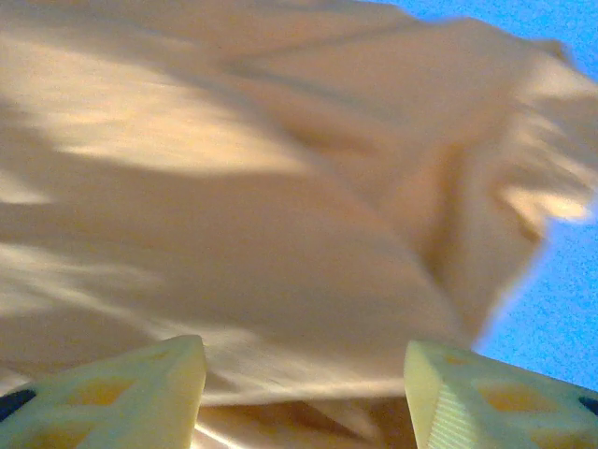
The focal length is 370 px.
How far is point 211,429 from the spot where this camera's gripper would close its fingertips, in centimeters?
8.1

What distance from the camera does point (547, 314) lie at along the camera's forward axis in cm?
27.7

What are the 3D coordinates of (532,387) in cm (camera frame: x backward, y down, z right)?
(-6.7, 3.0, 4.3)

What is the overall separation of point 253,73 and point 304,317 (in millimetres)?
136

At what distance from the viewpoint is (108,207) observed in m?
0.147

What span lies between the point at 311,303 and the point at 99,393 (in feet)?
0.313

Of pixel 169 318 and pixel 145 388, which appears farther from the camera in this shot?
pixel 169 318

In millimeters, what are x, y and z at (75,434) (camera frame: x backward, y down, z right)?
(-60, 35, -37)

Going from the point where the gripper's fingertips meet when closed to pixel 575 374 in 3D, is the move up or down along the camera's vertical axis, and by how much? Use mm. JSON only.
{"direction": "down", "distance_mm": 82}

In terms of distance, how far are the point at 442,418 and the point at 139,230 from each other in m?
0.127

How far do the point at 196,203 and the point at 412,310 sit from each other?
106 mm

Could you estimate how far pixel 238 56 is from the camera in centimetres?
20.5

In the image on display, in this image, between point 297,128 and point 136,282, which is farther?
point 297,128

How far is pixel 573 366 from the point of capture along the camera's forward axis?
0.279 metres

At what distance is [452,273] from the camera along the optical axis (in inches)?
9.36

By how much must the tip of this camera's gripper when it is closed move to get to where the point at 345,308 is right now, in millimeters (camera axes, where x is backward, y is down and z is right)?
(-64, 2, 19)

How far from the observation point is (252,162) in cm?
16.1

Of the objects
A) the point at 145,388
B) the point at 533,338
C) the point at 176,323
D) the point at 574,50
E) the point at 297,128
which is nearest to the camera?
the point at 145,388

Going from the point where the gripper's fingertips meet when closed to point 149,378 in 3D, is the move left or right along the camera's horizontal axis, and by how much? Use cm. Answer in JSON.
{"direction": "left", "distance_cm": 3.0}

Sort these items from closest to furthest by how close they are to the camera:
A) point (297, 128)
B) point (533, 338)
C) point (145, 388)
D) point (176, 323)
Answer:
point (145, 388) → point (176, 323) → point (297, 128) → point (533, 338)

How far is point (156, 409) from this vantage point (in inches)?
2.60

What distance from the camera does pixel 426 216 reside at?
23.5cm

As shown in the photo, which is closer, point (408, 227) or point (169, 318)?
point (169, 318)

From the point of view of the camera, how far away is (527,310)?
27.1 cm

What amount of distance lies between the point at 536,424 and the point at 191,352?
2.68 inches

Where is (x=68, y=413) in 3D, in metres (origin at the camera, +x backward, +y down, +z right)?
(-0.058, 0.031, -0.037)

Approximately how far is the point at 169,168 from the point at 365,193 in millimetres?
111
